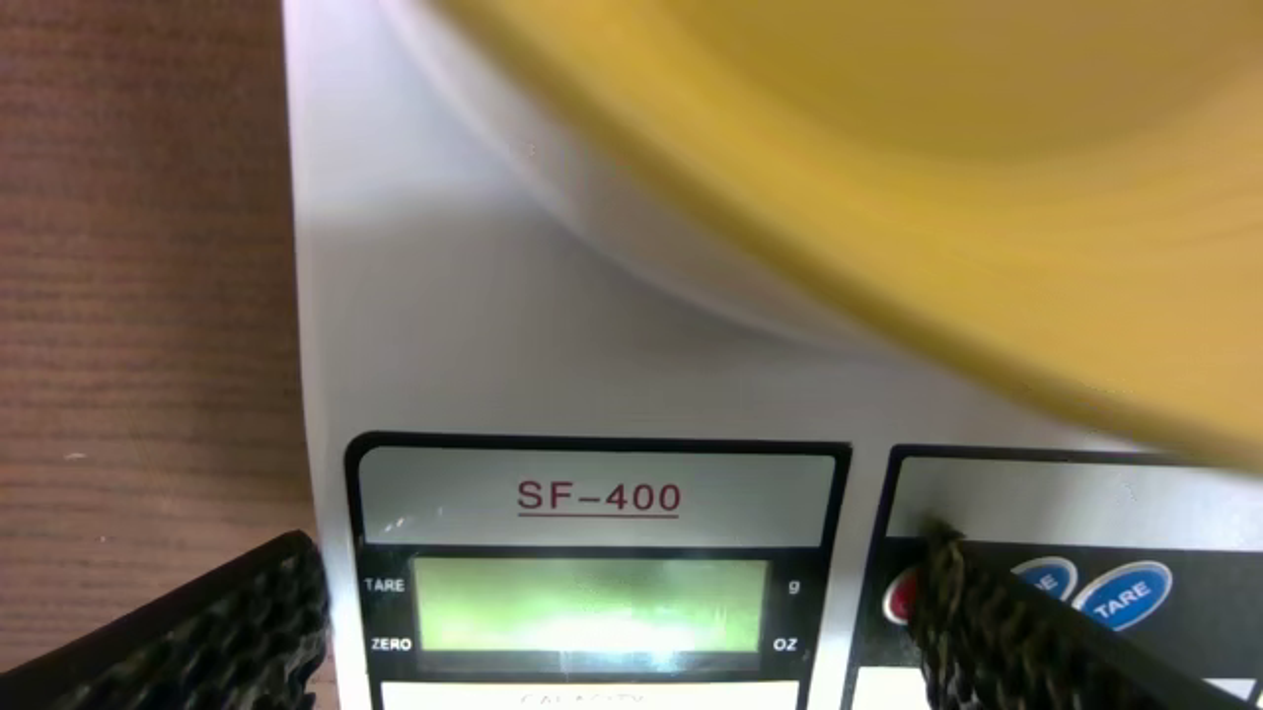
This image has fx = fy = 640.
Please estimate the real-world length of the display seen at x=668, y=608, taking its longest visible dimension. Roughly is fine. -> ~50 mm
The white scale seen at x=606, y=462 and the display seen at x=668, y=608: distance? Roughly is fine. -> ~26 mm
What's the camera depth reading for the white scale? Roughly is fine. -> ~86 mm
